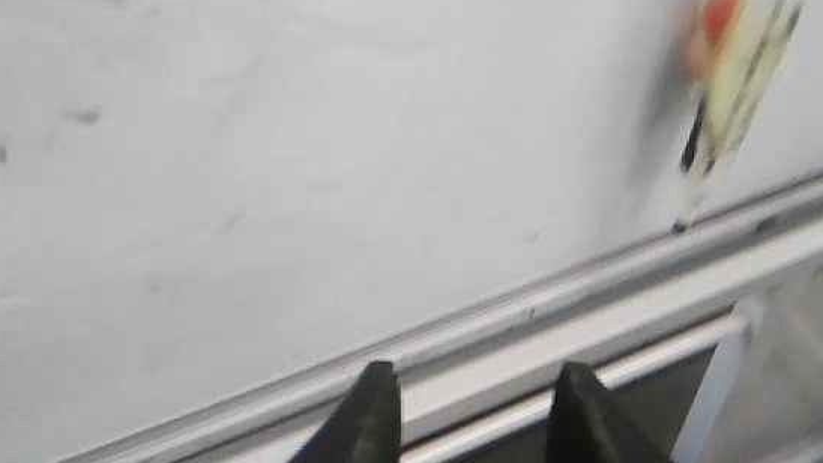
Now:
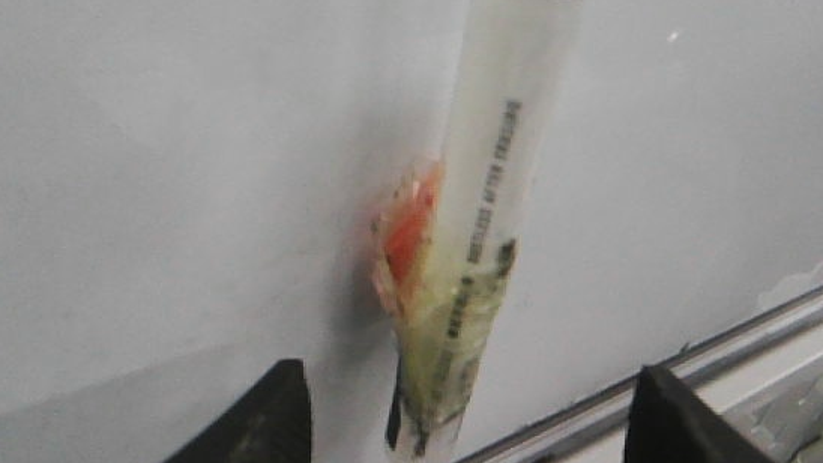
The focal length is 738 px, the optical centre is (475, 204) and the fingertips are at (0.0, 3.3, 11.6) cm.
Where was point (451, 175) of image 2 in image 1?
out of view
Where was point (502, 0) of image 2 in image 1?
out of view
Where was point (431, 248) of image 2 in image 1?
[744, 11]
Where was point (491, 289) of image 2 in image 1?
[777, 49]
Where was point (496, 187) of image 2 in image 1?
out of view
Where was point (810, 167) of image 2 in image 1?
out of view
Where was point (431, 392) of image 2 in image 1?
[725, 123]
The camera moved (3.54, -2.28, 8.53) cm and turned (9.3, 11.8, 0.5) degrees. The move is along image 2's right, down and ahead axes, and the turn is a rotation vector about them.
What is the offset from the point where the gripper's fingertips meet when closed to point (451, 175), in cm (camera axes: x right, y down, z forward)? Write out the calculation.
Match in image 1: out of view, so can't triangulate
Depth by eye ≈ 11.5 cm
Right of the camera = (x − centre x) × depth / focal length = (451 − 475) × 11.5 / 738 = -0.4 cm
Down from the camera = (y − centre y) × depth / focal length = (175 − 204) × 11.5 / 738 = -0.5 cm
From the fingertips = (right, down, depth) − fingertips = (-0.4, -0.5, 11.5) − (0.0, 3.3, 11.6) = (-0.4, -3.8, -0.1) cm
Would closing now pinch that exact spot? no
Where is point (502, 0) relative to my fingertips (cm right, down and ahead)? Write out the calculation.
Match in image 1: out of view, so can't triangulate
Depth by eye ≈ 9.7 cm
Right of the camera = (x − centre x) × depth / focal length = (502 − 475) × 9.7 / 738 = 0.4 cm
Down from the camera = (y − centre y) × depth / focal length = (0 − 204) × 9.7 / 738 = -2.7 cm
From the fingertips = (right, down, depth) − fingertips = (0.4, -2.7, 9.7) − (0.0, 3.3, 11.6) = (0.4, -6.0, -1.9) cm
Would closing now pinch that exact spot? no
